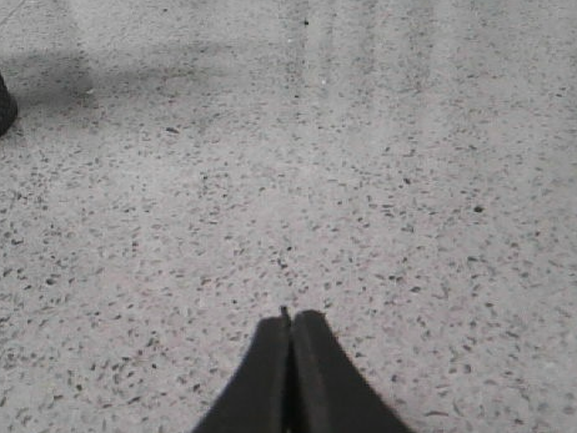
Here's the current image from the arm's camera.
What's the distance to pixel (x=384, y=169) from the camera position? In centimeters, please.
approx. 22.7 cm
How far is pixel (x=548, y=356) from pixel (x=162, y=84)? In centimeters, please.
approx. 20.8 cm
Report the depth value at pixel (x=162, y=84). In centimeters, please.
approx. 29.0 cm
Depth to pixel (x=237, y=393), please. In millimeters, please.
approx. 86 mm
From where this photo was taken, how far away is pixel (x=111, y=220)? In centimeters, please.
approx. 21.2 cm
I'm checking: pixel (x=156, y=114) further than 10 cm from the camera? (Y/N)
Y
